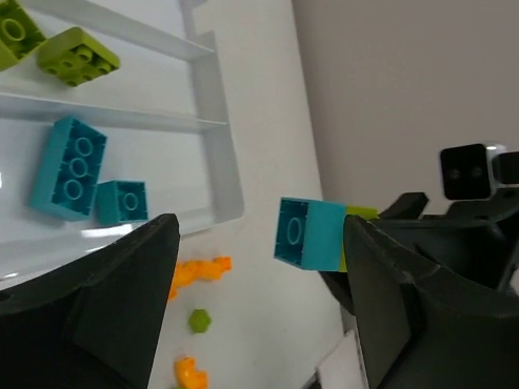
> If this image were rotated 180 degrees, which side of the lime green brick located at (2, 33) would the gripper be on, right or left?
left
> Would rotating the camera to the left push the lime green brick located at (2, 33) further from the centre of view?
no
